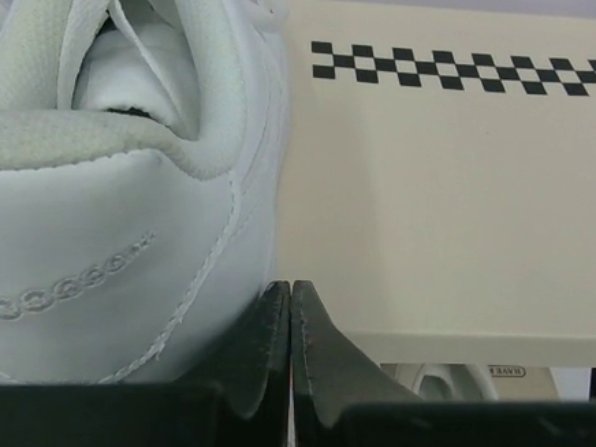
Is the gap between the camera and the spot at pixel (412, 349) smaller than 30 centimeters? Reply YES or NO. YES
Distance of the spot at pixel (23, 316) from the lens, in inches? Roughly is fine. About 3 inches from the camera.
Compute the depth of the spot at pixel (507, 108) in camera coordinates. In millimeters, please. About 290 millimeters from the camera.
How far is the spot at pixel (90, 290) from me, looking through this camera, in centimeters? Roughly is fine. I'd say 9 centimeters.
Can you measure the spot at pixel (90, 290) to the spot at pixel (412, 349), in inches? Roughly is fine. Estimated: 5 inches.
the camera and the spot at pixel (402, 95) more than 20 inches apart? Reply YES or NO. NO
